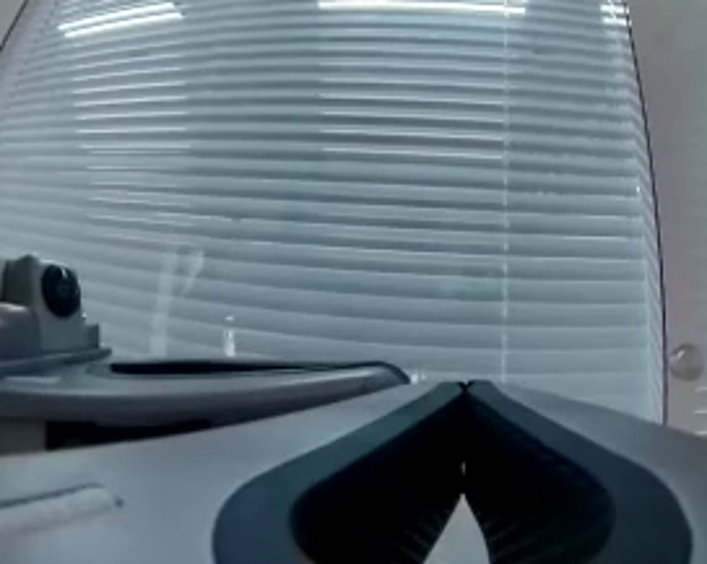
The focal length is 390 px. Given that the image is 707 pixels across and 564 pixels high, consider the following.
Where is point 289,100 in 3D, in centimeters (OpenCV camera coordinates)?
(-8.5, -21.5, 45.2)

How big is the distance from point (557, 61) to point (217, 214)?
44.7 centimetres

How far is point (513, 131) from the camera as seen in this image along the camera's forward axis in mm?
383

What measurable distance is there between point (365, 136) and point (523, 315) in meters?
0.26

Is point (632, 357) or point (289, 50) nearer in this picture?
point (632, 357)

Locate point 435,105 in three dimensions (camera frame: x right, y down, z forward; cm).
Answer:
(8.7, -19.9, 40.7)

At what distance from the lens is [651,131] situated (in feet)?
1.12

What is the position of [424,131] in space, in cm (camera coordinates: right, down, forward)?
(7.5, -16.6, 40.7)

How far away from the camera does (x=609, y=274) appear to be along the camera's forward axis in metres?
0.35

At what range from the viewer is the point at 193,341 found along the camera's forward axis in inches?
17.65

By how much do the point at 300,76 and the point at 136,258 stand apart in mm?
298

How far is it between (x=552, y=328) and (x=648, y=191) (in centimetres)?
19.1

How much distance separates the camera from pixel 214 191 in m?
0.46

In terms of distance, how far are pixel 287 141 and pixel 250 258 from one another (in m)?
0.14

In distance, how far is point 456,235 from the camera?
0.39 metres

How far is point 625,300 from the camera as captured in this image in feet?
1.12

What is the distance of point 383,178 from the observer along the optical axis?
41.4cm

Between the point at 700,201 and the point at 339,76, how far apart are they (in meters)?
0.46

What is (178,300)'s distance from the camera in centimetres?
45.9

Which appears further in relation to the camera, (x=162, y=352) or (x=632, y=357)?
(x=162, y=352)

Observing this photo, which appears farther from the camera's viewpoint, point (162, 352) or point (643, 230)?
point (162, 352)
